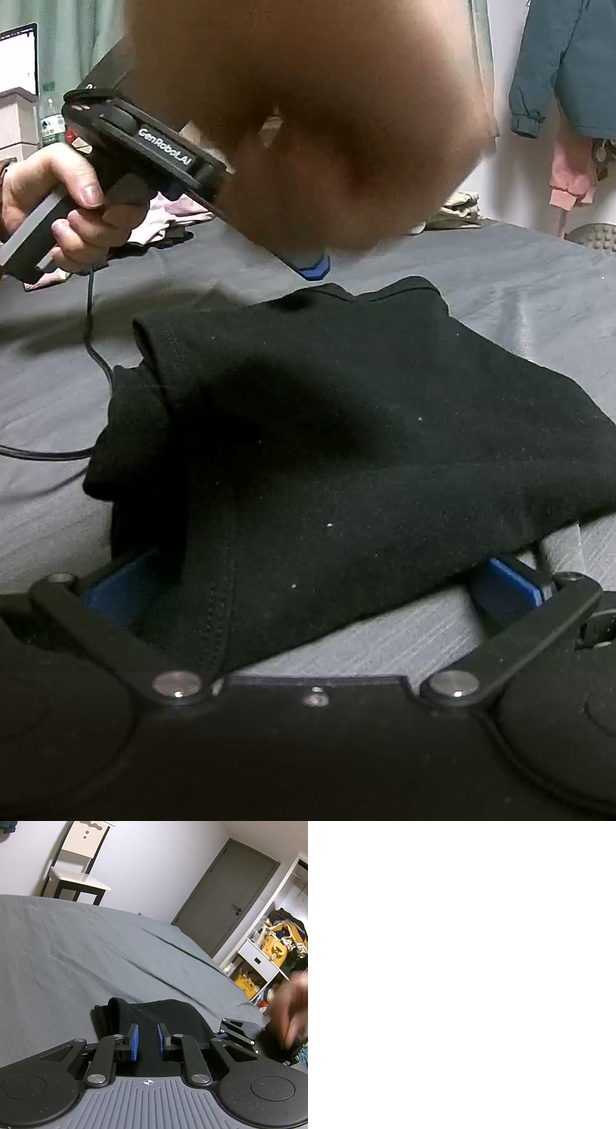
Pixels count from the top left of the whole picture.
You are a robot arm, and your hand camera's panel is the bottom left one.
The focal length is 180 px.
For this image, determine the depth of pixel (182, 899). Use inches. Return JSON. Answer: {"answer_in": 95.2}
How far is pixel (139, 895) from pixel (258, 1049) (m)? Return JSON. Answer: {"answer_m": 2.003}
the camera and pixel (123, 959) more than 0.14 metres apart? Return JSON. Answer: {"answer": true}
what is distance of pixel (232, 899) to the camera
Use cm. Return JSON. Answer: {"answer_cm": 210.2}
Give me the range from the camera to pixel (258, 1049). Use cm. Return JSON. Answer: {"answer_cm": 23.6}
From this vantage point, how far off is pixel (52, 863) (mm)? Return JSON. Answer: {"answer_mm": 969}
